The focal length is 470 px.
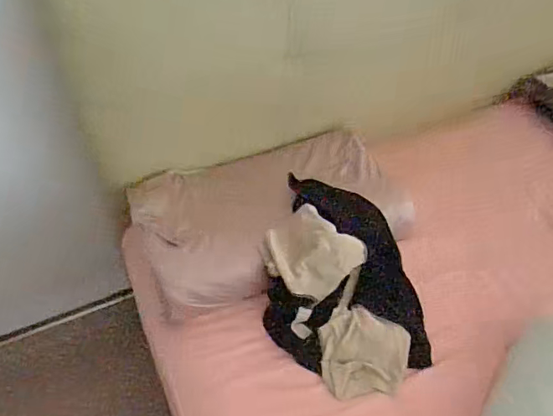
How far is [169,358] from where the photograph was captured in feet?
2.939

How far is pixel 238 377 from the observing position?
2.966ft

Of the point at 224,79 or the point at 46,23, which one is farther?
the point at 224,79

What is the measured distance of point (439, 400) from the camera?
865 mm

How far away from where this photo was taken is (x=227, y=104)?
1356mm

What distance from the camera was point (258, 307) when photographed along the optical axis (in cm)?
93.9

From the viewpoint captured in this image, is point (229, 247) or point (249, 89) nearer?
point (229, 247)

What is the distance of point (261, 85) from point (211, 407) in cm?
88.9

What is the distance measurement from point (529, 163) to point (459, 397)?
75.0 cm

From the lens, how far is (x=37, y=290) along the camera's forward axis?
1.142 metres

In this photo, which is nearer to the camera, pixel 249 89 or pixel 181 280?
pixel 181 280

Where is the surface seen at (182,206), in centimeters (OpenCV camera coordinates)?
(-19.7, -0.3, 99.1)

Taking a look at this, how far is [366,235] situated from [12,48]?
0.873m

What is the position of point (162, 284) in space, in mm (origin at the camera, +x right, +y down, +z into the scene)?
(-219, 148, 917)

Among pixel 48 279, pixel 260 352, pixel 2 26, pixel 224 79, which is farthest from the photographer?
pixel 224 79

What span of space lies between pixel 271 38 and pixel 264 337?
85.3 cm

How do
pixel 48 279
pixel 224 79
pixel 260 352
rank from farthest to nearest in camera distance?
pixel 224 79 → pixel 48 279 → pixel 260 352

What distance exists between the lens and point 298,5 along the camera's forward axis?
4.417 feet

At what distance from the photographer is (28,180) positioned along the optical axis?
1.127 metres

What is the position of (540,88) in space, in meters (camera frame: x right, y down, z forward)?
(0.768, -0.347, 1.378)

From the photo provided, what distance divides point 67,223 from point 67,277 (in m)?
0.133

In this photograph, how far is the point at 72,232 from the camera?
3.884ft

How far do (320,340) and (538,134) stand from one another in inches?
35.48
